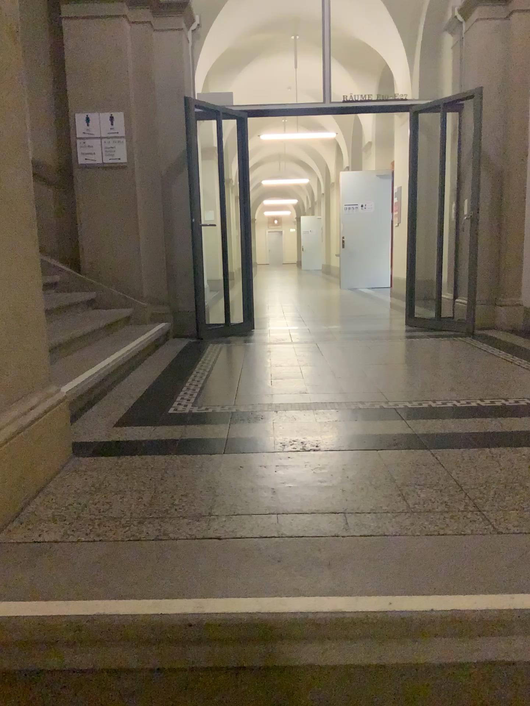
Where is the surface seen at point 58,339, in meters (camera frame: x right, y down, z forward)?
(-1.36, -0.04, 3.88)

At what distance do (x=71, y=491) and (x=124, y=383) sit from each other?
5.23 feet

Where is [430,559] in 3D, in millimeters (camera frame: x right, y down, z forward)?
(419, 540, 1473)

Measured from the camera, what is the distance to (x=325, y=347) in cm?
462

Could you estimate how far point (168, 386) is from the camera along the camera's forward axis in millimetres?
3490

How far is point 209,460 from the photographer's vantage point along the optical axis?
7.34ft

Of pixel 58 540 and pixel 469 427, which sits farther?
pixel 469 427

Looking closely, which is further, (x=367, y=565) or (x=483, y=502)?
(x=483, y=502)

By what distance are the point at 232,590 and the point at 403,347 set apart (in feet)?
11.3

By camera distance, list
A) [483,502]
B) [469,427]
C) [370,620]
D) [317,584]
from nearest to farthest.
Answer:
[370,620] < [317,584] < [483,502] < [469,427]

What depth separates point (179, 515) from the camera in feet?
5.77

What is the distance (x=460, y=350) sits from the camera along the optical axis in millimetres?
4383

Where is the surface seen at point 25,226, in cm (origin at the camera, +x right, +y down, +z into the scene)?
(-80, -40, 197)

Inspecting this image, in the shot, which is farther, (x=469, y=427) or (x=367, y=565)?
(x=469, y=427)

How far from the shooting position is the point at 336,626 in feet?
4.22

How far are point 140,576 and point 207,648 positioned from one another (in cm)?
24

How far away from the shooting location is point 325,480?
79.3 inches

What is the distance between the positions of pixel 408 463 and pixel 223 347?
2855 mm

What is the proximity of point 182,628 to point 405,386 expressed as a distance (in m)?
2.32

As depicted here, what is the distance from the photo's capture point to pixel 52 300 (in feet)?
16.2

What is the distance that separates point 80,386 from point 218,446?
68 centimetres

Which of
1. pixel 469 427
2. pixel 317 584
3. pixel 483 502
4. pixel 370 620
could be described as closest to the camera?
pixel 370 620

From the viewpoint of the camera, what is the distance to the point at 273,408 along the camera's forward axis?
2.96m
